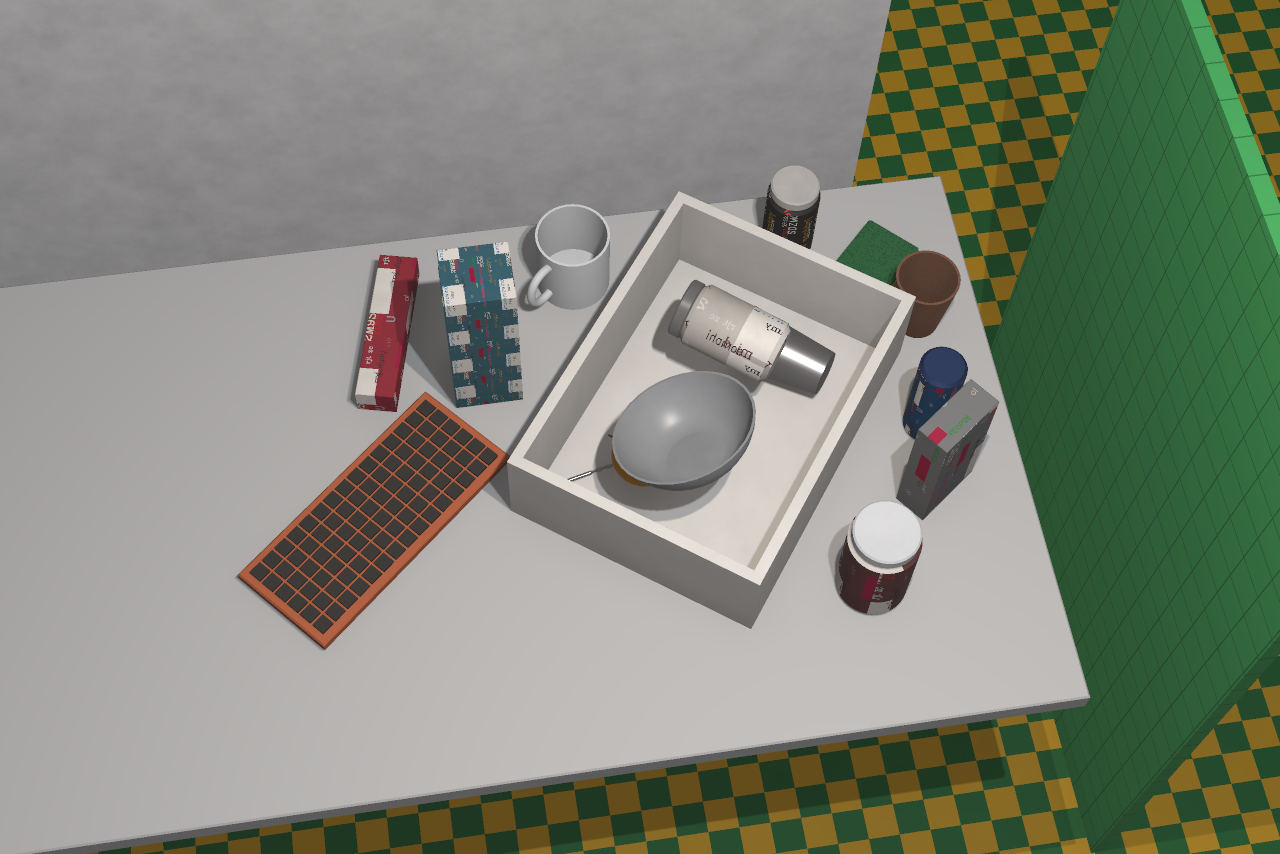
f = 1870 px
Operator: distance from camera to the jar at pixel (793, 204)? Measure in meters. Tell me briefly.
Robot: Around 2.16 m.
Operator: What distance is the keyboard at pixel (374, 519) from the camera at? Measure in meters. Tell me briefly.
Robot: 2.07 m.
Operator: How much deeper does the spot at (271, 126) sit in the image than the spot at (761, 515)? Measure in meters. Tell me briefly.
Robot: By about 0.42 m.
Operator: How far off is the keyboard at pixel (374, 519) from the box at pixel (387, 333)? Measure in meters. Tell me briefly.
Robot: They're about 0.23 m apart.
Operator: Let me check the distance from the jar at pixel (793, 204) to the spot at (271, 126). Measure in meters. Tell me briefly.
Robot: approx 0.78 m
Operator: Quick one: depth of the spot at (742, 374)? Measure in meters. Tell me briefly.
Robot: I'd say 2.18 m.
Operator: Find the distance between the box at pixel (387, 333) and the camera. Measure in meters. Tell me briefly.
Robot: Roughly 2.16 m.
